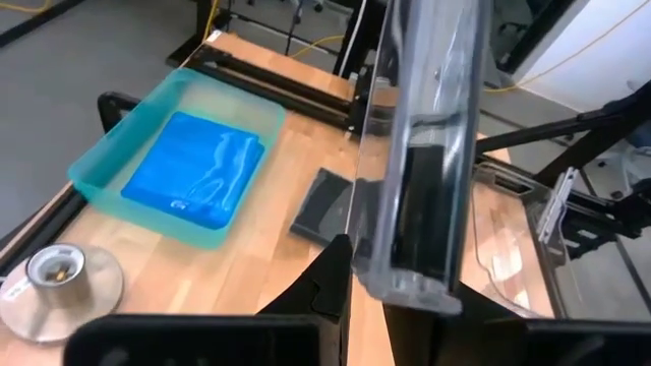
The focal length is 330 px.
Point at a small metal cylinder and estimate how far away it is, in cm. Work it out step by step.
Position in the image: (57, 275)
Endpoints: (52, 245), (63, 307)
Size in pixels = √((63 - 52)² + (307 - 245)²) = 63 px
Actual size ≈ 6.0 cm
Distance from the camera = focal length × actual size / size in pixels = 330 × 6.0 / 63 = 31.4 cm
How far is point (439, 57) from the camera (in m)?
0.071
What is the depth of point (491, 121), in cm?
259.3
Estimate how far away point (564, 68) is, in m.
2.882
